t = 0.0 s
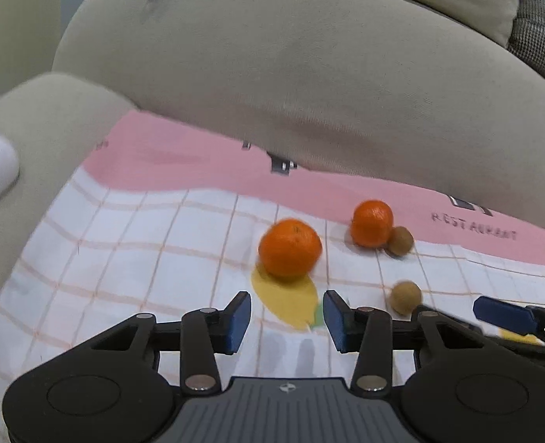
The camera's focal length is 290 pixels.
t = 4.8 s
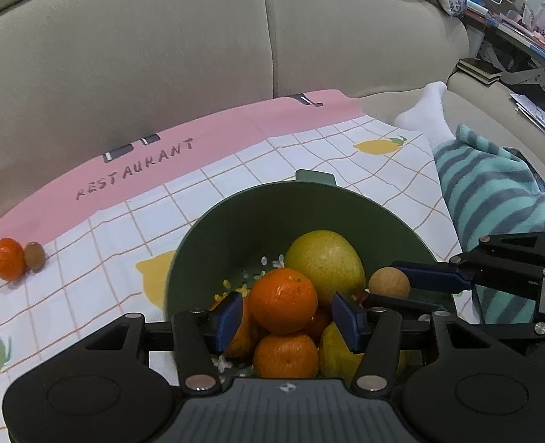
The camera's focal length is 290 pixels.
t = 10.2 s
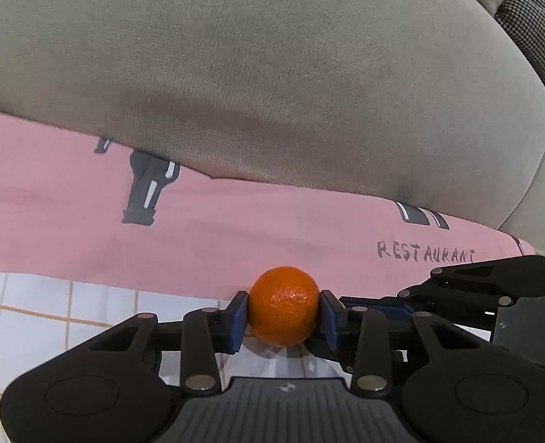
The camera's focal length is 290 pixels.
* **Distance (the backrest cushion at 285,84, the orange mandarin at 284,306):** 0.17 metres
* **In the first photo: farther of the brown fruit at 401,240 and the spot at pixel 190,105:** the spot at pixel 190,105
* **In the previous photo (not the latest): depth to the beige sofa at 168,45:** 0.35 metres
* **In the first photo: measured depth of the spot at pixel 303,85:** 0.34 metres
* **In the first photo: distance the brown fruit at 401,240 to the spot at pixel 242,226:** 0.15 metres
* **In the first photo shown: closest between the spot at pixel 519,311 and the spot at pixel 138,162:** the spot at pixel 519,311
